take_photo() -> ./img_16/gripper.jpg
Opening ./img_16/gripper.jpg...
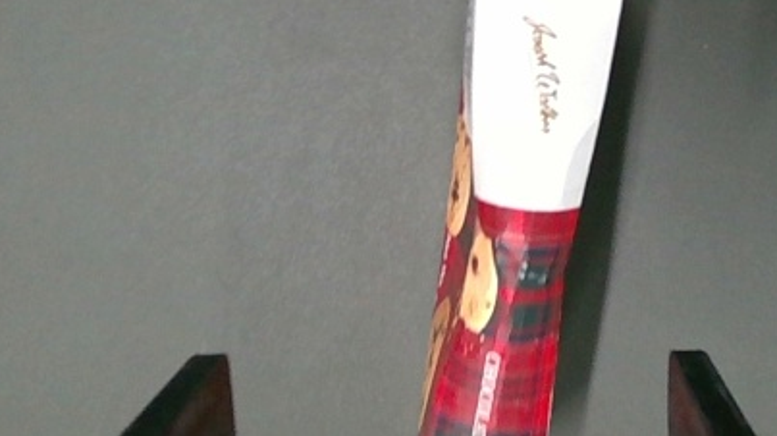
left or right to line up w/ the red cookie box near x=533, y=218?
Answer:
Right
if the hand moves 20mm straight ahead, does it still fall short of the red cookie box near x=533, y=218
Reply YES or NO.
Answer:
YES
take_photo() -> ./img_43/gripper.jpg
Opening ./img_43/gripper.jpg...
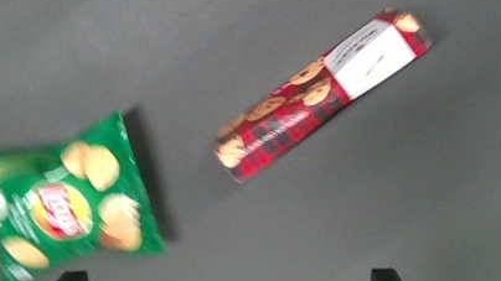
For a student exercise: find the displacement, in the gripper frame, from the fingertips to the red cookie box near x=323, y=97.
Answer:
Right 81mm, up 13mm and forward 368mm
